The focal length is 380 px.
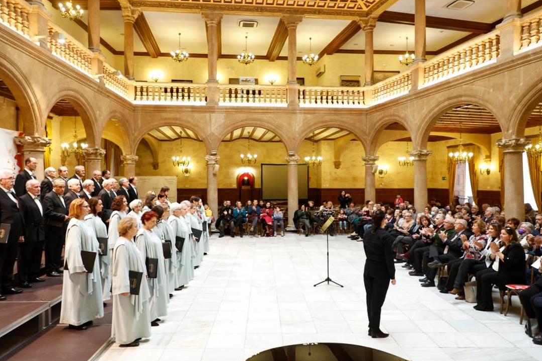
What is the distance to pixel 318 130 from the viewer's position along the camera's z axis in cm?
1813

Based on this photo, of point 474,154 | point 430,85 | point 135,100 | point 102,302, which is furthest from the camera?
point 474,154

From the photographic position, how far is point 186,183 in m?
21.3

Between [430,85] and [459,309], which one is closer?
[459,309]

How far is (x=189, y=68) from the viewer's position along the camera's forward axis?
64.6ft

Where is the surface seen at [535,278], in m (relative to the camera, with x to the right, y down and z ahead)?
(4.01, 1.49, 5.74)

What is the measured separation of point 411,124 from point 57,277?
436 inches

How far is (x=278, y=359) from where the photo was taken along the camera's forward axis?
2.99m

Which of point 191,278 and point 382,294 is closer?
point 382,294

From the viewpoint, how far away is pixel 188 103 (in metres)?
14.9

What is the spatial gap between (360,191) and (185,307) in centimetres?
1650

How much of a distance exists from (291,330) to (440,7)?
45.7 ft

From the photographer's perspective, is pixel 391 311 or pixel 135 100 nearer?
pixel 391 311

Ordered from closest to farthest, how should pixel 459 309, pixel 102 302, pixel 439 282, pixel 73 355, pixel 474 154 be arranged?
pixel 73 355 < pixel 102 302 < pixel 459 309 < pixel 439 282 < pixel 474 154

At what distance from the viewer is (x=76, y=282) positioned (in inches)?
190

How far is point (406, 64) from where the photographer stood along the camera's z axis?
18337mm

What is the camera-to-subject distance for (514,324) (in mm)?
5517

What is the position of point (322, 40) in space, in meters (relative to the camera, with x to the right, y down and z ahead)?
(2.49, -6.70, 18.03)

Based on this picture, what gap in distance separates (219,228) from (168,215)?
24.8 ft

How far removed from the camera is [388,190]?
21.6 meters

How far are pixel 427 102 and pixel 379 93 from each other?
322cm

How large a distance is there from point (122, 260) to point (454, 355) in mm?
4124

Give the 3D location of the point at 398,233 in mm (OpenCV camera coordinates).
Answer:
(3479, 1451, 10304)
